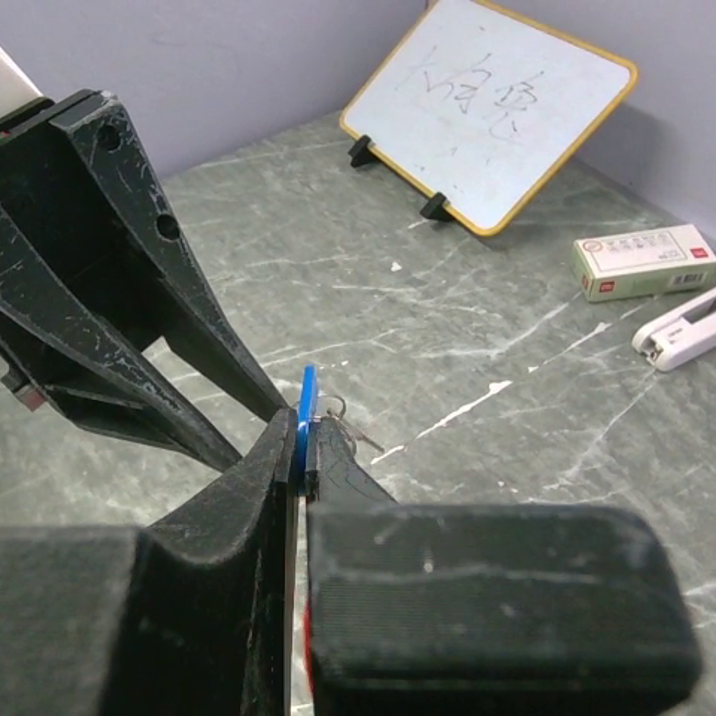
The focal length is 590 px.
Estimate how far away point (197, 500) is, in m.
0.09
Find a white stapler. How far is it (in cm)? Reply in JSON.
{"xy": [697, 327], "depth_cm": 48.6}
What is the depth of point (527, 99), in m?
0.61
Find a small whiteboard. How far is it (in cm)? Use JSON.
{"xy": [485, 97], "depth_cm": 63.8}
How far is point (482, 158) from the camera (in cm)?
61.8
